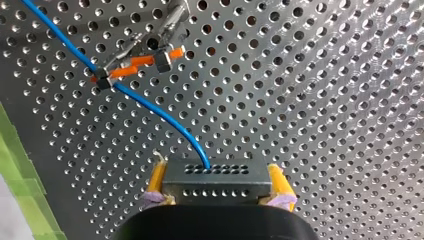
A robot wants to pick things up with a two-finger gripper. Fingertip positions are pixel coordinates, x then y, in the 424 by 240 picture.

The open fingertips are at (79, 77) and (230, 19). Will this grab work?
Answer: Yes

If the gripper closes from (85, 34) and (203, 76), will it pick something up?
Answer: Yes

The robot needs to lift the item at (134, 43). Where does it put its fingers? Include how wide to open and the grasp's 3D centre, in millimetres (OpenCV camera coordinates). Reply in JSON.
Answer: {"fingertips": [[138, 17], [163, 77]], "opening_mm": 30, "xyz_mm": [-29, -38, 143]}

